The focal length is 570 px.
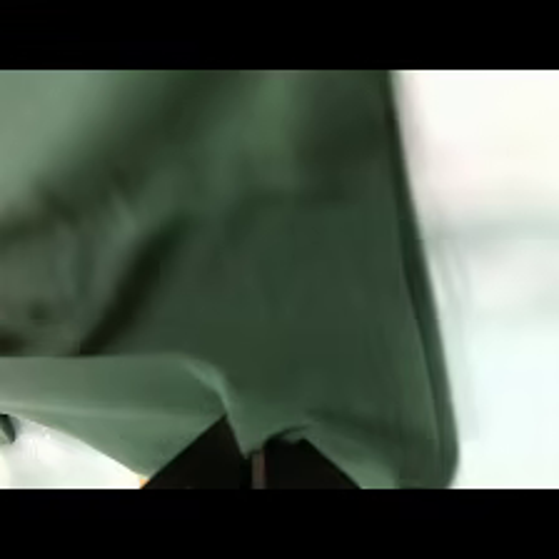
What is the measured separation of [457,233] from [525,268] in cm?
2.1

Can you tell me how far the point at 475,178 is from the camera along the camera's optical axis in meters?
0.16

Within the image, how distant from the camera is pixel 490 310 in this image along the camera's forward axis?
0.17 m

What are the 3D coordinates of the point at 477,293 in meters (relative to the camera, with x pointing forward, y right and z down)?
(0.174, 0.071, -0.005)

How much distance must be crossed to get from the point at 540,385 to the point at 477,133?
76mm

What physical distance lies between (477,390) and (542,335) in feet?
0.10

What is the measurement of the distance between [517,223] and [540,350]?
0.126 ft

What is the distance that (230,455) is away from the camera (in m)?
0.15

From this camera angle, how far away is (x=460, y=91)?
0.15 meters

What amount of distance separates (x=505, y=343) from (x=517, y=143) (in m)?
0.06

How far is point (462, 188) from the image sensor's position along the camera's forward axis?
16.3 cm

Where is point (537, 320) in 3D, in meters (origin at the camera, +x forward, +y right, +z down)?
(0.164, 0.084, 0.003)

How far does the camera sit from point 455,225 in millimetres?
171

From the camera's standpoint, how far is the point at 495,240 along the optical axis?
16.3cm

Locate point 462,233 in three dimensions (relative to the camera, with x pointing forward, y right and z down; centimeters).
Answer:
(17.0, 6.5, -2.3)

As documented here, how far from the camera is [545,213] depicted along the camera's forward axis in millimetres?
152

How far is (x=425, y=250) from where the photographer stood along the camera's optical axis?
181 mm
